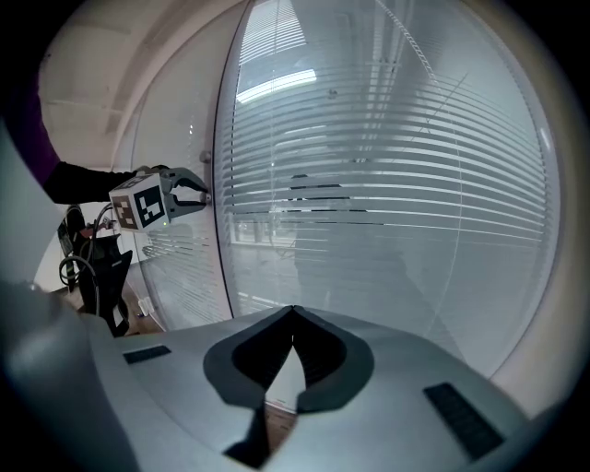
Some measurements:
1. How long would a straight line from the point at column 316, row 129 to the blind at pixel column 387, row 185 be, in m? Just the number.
0.165
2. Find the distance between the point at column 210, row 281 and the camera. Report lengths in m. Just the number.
0.377
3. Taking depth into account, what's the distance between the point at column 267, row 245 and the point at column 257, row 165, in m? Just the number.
0.174
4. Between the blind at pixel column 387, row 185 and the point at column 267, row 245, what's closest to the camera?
blind at pixel column 387, row 185
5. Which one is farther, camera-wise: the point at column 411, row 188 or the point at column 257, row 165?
point at column 257, row 165
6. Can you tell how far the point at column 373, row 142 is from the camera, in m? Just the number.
0.196
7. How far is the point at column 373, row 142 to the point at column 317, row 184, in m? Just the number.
0.127
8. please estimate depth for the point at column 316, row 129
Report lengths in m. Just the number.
0.223
